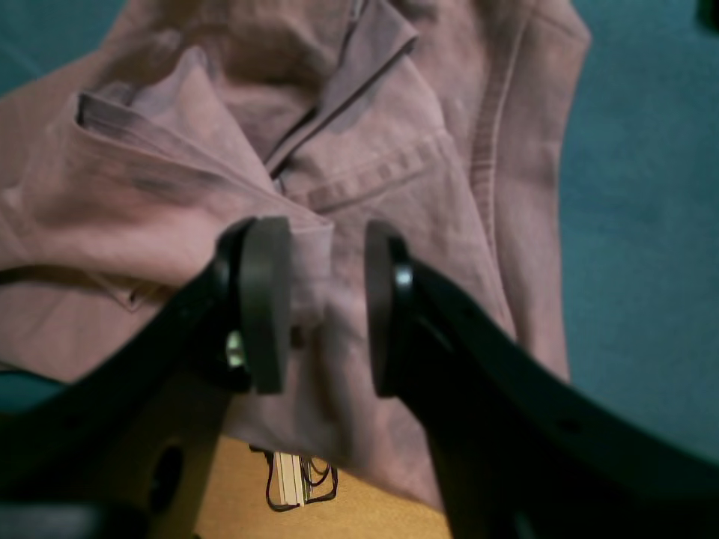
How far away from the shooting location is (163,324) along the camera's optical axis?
7.3 centimetres

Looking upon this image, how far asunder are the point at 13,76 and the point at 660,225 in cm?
31.1

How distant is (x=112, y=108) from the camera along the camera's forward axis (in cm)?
13.3

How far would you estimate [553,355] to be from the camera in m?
0.143

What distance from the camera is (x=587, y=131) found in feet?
0.467

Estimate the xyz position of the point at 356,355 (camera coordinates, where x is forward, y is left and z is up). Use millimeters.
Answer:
(136, 1, -28)

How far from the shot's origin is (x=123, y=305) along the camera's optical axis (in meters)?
0.167

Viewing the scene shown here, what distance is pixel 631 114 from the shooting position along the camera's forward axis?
14.0 centimetres

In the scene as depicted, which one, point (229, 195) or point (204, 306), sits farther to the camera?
point (229, 195)

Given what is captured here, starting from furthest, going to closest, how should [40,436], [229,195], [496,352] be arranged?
[229,195]
[496,352]
[40,436]

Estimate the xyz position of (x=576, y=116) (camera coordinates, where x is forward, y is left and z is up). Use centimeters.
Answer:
(14.3, -7.1, 5.1)

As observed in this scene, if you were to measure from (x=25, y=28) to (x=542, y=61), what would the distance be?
25.7 cm

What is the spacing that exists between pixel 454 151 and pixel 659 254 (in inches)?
2.88

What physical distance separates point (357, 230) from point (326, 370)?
0.169ft

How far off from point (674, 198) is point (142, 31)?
184 mm

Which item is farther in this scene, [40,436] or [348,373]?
[348,373]

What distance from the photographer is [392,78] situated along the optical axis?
14.8 cm

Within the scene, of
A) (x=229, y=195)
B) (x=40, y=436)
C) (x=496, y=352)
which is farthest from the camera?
(x=229, y=195)

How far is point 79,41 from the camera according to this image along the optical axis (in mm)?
198

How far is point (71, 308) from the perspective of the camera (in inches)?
6.82

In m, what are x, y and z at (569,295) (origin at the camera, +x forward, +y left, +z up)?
(0.146, -0.071, -0.009)

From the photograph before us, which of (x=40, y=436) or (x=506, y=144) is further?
(x=506, y=144)

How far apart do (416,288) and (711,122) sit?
0.120 metres
